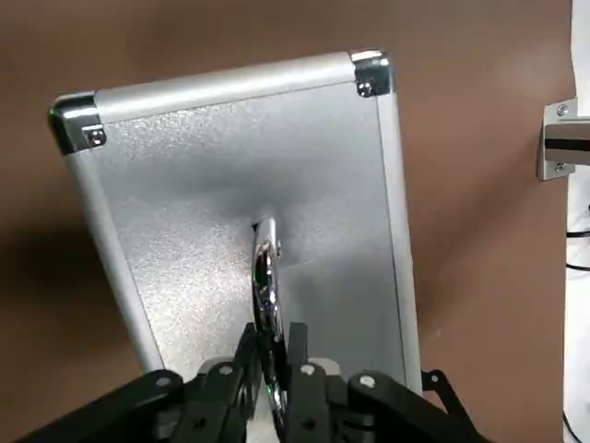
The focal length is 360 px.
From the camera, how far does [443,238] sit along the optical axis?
15.08 inches

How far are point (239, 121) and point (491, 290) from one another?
0.38m

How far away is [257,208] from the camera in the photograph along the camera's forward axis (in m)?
0.17

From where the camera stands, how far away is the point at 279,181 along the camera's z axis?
0.17 metres

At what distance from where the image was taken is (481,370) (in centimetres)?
44.7

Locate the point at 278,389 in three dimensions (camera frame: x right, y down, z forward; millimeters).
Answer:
(-7, 62, 135)

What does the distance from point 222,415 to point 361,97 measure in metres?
0.14

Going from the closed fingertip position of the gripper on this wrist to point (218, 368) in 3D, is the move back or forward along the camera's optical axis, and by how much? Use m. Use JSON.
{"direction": "back", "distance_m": 0.047}

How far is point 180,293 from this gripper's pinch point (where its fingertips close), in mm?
57

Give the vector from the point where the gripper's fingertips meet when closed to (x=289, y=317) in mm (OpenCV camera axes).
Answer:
(5, -1, 37)

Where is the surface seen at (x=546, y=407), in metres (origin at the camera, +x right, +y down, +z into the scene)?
(0.346, 0.250, 0.491)

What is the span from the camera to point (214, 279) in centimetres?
18.1

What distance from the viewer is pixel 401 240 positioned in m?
0.19

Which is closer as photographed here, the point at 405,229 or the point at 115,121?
the point at 115,121

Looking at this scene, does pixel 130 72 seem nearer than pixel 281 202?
No

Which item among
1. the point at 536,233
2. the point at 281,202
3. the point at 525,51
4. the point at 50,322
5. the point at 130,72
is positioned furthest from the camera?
the point at 536,233

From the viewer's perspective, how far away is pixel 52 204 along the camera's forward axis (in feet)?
0.97

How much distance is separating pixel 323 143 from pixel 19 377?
358mm

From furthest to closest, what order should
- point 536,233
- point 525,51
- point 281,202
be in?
point 536,233
point 525,51
point 281,202

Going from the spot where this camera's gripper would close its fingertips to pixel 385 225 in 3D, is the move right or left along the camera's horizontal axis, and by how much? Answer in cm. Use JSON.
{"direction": "right", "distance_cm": 5.5}

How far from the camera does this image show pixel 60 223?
0.983ft

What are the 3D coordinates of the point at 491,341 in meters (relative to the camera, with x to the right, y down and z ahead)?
(0.241, 0.141, 0.438)

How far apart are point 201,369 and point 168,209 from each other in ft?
0.25

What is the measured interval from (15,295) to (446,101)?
430 mm

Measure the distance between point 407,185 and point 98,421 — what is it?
32.7cm

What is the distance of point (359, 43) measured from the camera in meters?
0.31

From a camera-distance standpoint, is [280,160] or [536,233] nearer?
[280,160]
